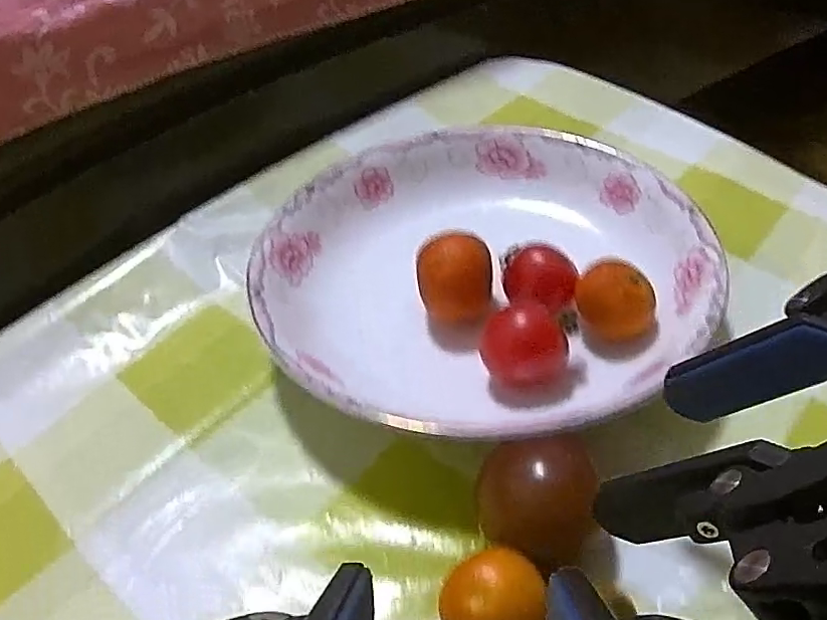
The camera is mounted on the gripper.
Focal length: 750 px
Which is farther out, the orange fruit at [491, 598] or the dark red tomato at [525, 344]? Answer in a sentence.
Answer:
Of the orange fruit at [491, 598] and the dark red tomato at [525, 344], the more remote from the camera is the dark red tomato.
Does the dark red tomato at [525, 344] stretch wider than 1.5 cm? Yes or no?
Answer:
yes
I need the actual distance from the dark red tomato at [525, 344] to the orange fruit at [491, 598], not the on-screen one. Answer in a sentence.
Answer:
Measured point to point, the dark red tomato at [525, 344] and the orange fruit at [491, 598] are 3.6 in apart.
